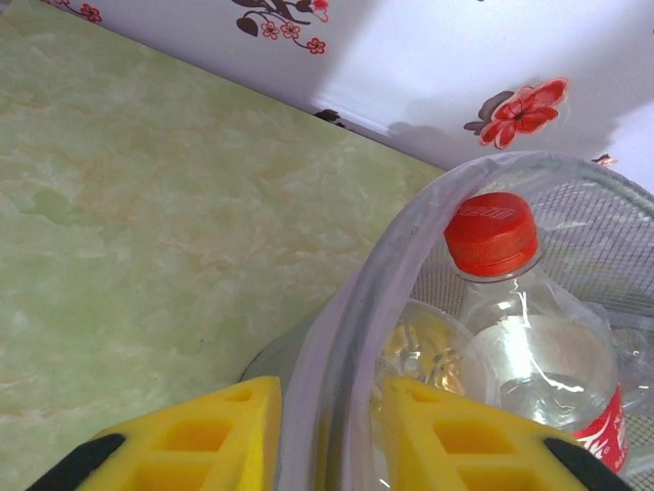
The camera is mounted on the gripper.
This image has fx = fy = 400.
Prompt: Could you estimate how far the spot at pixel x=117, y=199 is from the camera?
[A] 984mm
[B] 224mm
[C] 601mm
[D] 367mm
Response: [D]

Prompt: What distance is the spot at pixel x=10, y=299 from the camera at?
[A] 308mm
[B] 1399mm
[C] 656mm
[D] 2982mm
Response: [A]

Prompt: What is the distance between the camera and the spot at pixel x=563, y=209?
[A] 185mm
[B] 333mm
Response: [A]

